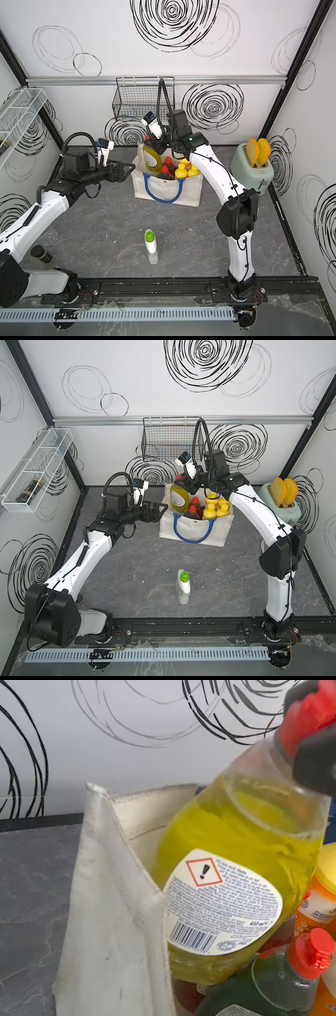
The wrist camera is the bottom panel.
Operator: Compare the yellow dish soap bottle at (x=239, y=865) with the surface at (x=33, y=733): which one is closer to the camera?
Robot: yellow dish soap bottle at (x=239, y=865)
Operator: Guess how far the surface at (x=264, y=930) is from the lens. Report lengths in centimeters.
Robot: 19.5
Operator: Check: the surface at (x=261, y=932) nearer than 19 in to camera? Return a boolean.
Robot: true
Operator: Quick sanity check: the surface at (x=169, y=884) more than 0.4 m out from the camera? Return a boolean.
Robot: false
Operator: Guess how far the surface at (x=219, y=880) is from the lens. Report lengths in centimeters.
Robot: 18.0
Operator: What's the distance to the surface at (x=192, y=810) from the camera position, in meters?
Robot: 0.186
